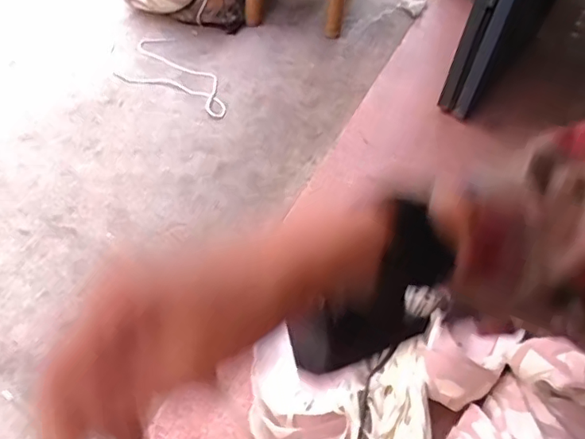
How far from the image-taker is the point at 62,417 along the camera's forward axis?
0.185 metres

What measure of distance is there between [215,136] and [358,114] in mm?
382

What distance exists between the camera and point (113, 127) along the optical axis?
141.5cm

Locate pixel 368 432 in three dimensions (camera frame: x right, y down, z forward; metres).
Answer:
(0.104, 0.292, 0.763)

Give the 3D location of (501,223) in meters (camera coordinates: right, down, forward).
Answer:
(0.090, 0.002, 0.241)

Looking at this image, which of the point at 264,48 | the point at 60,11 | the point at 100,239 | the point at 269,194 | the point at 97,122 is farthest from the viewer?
the point at 60,11

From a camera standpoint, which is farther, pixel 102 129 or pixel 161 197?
pixel 102 129

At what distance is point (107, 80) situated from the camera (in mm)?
1538

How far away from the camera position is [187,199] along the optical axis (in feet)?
4.084

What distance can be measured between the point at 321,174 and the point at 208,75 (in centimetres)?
47.1

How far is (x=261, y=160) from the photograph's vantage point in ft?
4.497

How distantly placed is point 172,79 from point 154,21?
290mm

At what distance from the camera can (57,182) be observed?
1.272 m

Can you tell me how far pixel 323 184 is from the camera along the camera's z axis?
4.461 ft

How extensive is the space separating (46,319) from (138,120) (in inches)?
23.71

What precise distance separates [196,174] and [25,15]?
974 mm

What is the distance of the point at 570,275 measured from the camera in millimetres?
249

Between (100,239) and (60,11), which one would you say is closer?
(100,239)

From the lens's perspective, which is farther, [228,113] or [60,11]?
[60,11]

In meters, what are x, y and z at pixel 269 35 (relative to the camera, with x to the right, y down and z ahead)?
(-0.071, -0.554, 1.674)

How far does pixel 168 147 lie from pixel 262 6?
631mm

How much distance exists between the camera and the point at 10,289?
42.55 inches

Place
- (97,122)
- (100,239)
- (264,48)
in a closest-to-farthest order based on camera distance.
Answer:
(100,239), (97,122), (264,48)
